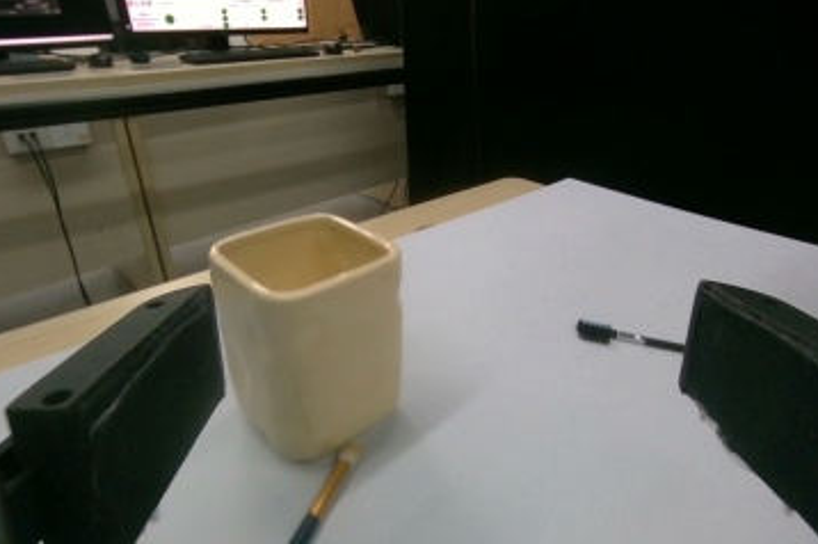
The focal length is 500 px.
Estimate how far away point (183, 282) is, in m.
0.496
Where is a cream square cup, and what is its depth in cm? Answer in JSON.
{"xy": [307, 273], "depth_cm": 31.0}
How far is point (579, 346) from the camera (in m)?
0.369
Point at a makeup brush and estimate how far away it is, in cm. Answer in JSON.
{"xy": [350, 453], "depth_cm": 27.5}
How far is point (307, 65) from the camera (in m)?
1.568
